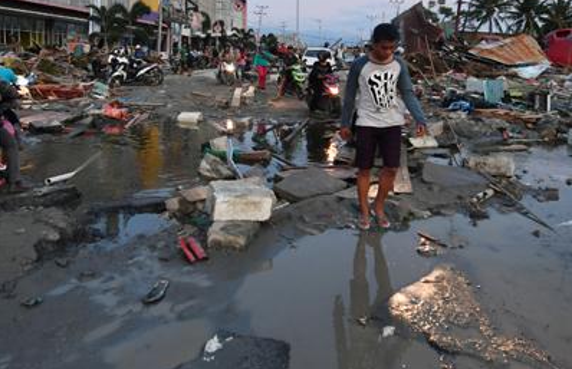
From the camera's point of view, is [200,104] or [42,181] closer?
[42,181]

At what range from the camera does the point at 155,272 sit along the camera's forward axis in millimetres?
3735

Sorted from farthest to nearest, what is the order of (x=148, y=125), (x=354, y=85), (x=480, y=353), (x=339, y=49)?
(x=339, y=49) > (x=148, y=125) > (x=354, y=85) > (x=480, y=353)

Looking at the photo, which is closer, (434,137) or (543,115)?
(434,137)

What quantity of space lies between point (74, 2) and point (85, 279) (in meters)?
38.3

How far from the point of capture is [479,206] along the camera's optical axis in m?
5.45

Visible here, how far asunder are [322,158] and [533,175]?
2.91m

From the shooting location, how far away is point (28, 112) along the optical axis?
11159 millimetres

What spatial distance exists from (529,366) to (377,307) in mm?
882

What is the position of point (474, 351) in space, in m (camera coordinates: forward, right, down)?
(2.85, 0.98, 0.85)

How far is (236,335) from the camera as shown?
9.67 feet

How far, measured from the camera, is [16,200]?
4.94 metres

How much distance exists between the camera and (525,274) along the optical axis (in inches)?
152

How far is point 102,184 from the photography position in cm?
598

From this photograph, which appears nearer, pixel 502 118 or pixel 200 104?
pixel 502 118

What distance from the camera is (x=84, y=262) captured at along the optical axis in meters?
3.90

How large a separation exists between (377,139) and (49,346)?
10.1ft

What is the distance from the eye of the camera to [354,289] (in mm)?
3561

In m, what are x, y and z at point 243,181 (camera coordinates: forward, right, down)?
(5.06, -0.42, -0.05)

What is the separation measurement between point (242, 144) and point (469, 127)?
504cm

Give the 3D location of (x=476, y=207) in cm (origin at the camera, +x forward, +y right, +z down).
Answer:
(538, 193, 21)

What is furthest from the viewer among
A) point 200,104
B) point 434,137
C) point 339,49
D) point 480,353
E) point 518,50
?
point 339,49

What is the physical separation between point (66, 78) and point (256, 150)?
13.0m
